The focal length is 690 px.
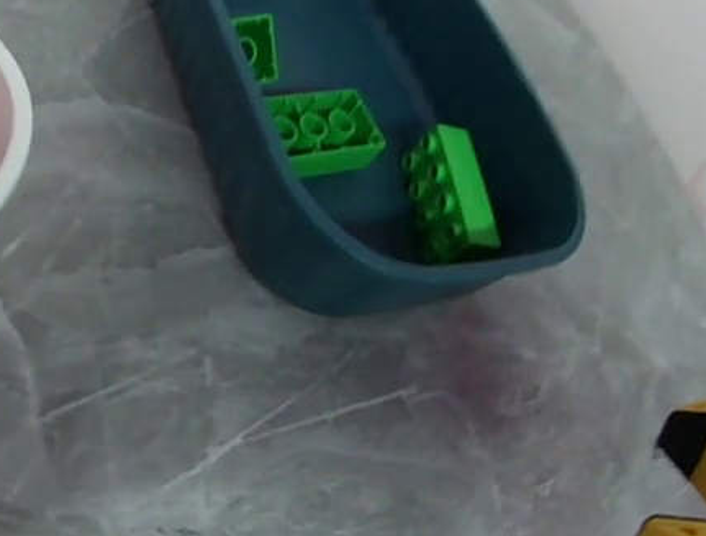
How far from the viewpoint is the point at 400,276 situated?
22.1 centimetres

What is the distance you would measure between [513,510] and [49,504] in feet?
0.652

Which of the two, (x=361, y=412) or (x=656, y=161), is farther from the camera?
(x=656, y=161)

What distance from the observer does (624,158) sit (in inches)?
19.28

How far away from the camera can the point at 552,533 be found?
0.298m

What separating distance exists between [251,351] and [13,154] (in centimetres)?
12.0

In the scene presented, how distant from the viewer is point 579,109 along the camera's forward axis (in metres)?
0.483

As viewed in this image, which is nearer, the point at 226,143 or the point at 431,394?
the point at 226,143

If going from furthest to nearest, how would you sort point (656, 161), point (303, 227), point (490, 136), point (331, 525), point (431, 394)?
point (656, 161)
point (490, 136)
point (431, 394)
point (331, 525)
point (303, 227)

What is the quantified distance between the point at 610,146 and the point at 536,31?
107mm

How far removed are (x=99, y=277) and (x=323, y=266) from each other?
82mm

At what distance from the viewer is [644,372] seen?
15.30 inches

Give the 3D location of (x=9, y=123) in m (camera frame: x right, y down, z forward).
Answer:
(-0.097, -0.044, 0.178)

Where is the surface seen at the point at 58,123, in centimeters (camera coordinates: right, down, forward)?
(-11.7, -6.1, 25.7)

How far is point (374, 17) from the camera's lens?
385 mm

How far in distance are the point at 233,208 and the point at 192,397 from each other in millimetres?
75

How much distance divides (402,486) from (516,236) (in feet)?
0.433

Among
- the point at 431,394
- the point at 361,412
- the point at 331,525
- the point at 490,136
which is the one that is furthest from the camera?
the point at 490,136

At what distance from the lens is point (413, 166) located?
1.080ft

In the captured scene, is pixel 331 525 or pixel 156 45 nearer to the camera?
pixel 331 525

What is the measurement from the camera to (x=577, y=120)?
474mm

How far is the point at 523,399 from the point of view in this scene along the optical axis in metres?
0.322

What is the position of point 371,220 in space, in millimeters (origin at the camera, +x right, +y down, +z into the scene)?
(8, -22, 315)
